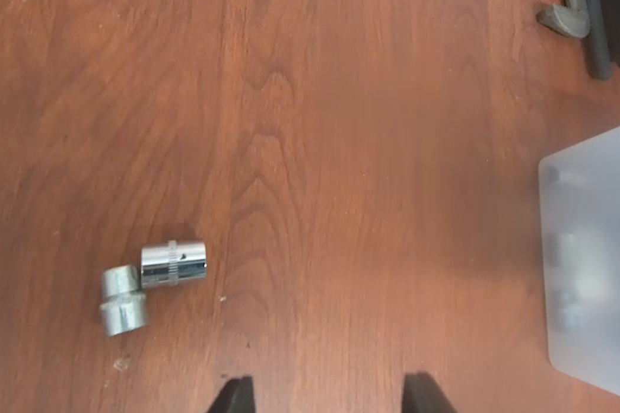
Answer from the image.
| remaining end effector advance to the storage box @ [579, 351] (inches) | 3.9 |
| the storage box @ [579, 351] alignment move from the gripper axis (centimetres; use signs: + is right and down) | 14.5, 11.1 |
